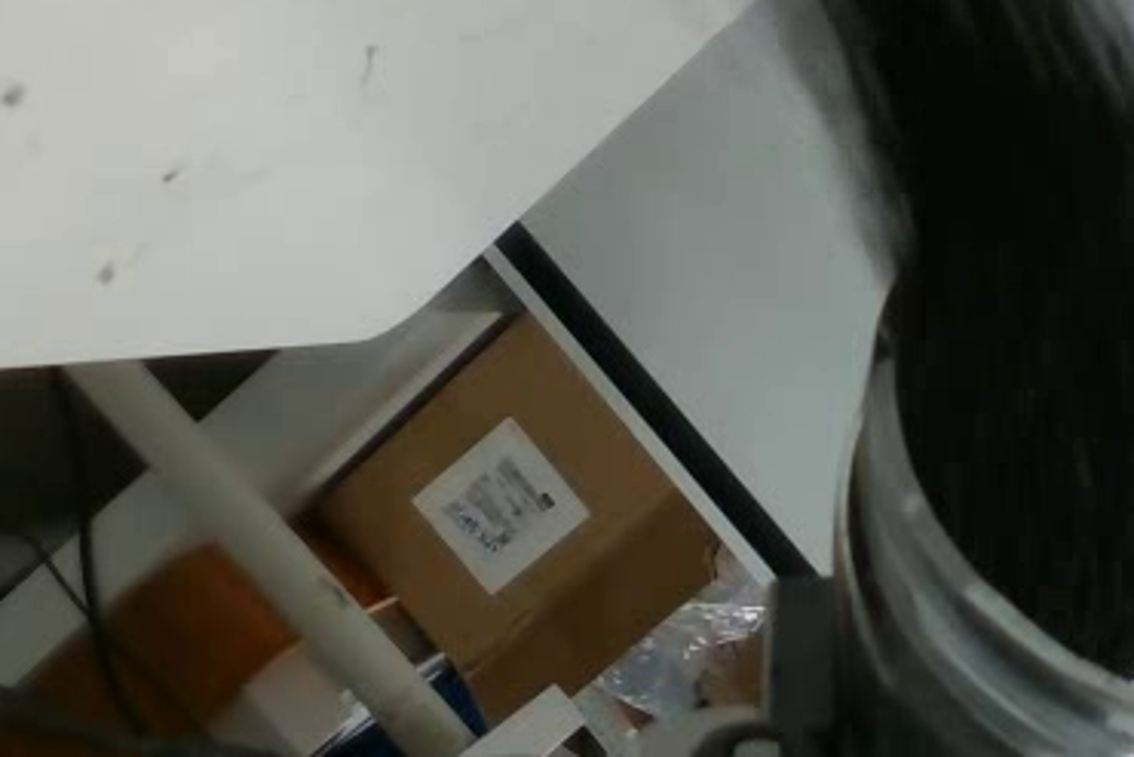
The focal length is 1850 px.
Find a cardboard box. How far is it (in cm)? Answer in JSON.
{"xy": [516, 516], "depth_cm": 137.9}
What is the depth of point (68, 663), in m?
1.268
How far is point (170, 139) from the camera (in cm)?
51.7
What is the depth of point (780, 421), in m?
1.220
